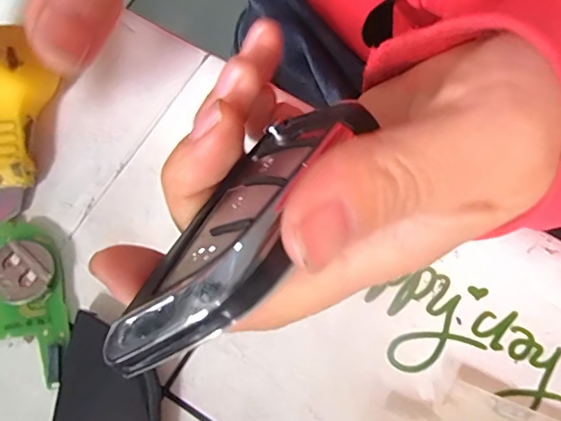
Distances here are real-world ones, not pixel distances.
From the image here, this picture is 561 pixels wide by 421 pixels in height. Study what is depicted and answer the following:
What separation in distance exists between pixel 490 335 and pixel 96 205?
0.133 metres

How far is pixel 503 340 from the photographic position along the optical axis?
0.149m

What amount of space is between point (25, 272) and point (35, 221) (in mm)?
20

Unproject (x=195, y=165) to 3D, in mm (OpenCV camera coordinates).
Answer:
(-20, -11, 120)

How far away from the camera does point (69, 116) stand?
7.23 inches

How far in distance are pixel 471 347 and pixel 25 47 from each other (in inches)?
6.85

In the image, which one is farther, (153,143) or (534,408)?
(153,143)

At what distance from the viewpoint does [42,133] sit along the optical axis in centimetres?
18.2

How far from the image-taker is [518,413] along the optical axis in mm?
142

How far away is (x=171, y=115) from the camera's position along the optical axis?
182 mm

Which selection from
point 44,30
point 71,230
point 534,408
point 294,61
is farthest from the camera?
point 294,61

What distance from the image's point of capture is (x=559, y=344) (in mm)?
147

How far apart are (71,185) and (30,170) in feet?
0.043

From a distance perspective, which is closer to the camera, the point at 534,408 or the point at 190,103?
the point at 534,408

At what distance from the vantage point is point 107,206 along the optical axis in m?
0.172

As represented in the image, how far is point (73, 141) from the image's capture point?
7.11 inches

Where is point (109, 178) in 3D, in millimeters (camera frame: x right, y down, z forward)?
(-58, -11, 175)

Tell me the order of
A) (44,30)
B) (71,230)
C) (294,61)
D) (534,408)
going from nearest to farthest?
(44,30) < (534,408) < (71,230) < (294,61)

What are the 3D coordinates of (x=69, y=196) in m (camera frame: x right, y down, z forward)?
(-0.071, -0.005, 0.174)

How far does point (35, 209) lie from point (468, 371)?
14.8 centimetres

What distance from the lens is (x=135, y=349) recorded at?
0.099 m

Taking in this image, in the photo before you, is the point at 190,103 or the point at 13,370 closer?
the point at 13,370

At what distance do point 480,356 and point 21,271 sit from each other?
14.2 centimetres
